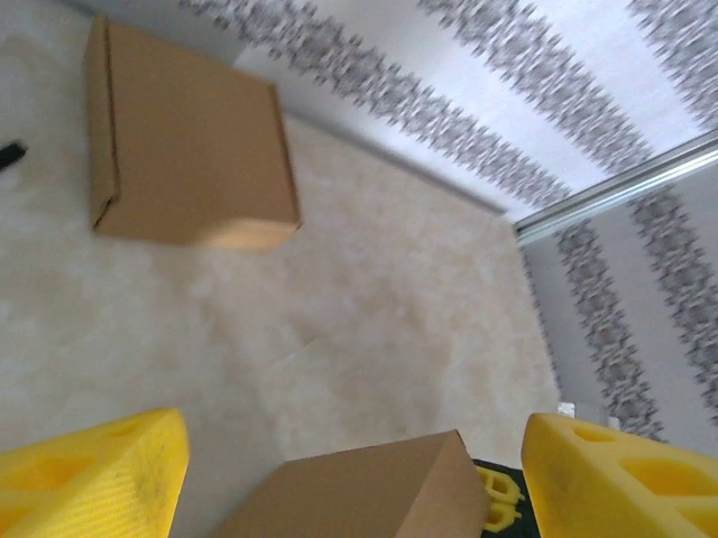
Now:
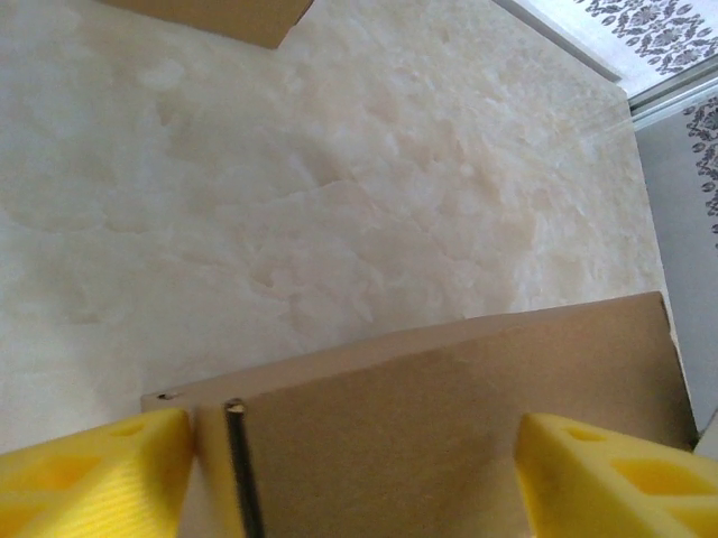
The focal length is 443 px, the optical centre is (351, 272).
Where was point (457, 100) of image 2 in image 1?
[390, 259]
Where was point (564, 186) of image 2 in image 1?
[471, 308]
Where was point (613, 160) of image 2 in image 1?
[505, 279]
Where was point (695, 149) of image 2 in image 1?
[563, 263]
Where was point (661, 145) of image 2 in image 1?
[541, 258]
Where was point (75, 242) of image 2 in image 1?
hidden
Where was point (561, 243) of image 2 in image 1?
[471, 354]
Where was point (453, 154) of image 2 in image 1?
[391, 301]
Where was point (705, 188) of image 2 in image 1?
[573, 293]
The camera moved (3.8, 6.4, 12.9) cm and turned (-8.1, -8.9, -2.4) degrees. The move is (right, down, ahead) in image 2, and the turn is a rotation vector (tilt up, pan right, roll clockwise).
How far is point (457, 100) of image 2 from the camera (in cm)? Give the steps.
Match in image 1: (390, 259)
Lens distortion: small
Without the rotation = (390, 259) rotated by (8.1, 8.9, 2.4) degrees = (464, 198)
Disparity in y = 198 - 100 = 98 px
Pixels from centre = 198 - 272 = -74 px
Depth = (focal length * move down - pixels from centre * move ahead) / disparity = (443 * 6.4 - (-74) * 12.9) / 98 = (2835.2 - (-954.6)) / 98 = 3789.8 / 98 = 38.7 cm
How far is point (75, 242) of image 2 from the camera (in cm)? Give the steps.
Match in image 1: hidden, so can't triangulate
Depth by eye ≈ 19.6 cm
